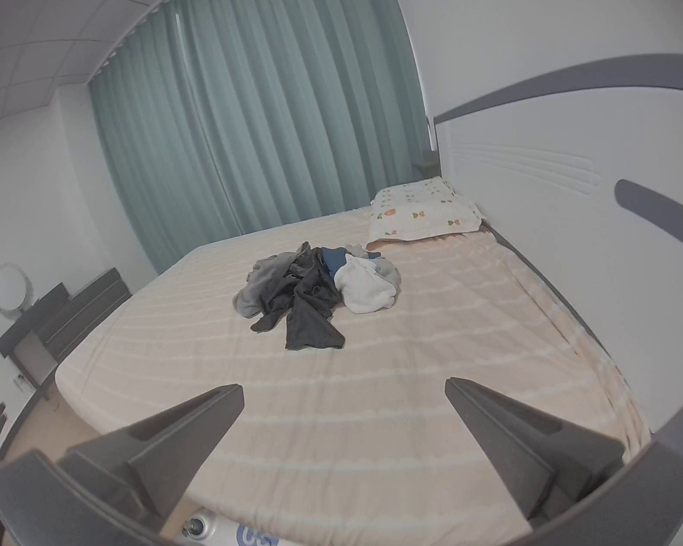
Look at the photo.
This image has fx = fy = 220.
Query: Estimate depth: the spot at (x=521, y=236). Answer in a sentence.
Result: From where the picture was taken, the spot at (x=521, y=236) is about 0.49 m away.
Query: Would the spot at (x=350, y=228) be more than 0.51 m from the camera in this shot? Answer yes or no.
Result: Yes
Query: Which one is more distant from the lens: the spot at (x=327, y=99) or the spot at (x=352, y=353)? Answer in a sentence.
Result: Of the spot at (x=327, y=99) and the spot at (x=352, y=353), the one with the larger depth is the spot at (x=327, y=99).
